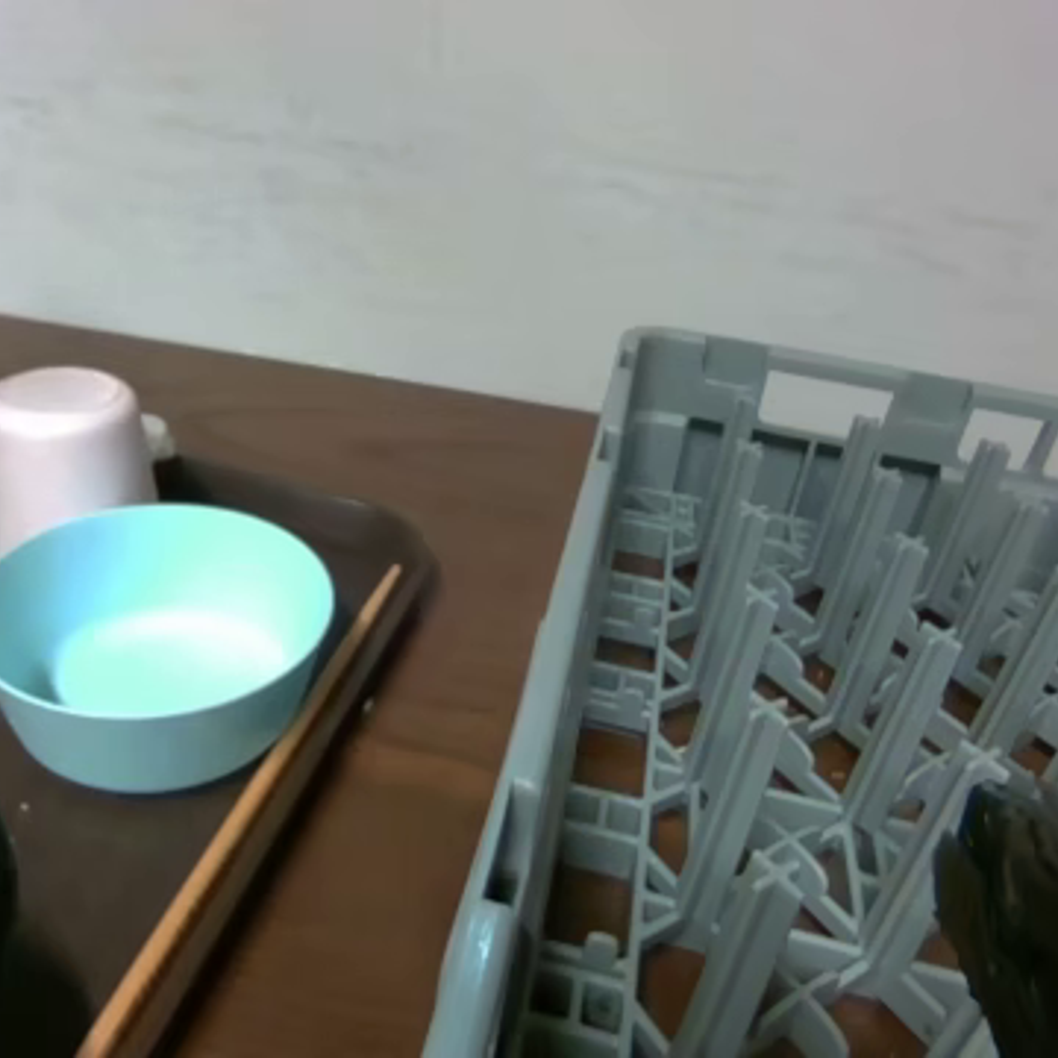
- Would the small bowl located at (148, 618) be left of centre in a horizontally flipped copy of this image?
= no
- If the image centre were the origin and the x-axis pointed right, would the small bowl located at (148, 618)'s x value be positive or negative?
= negative
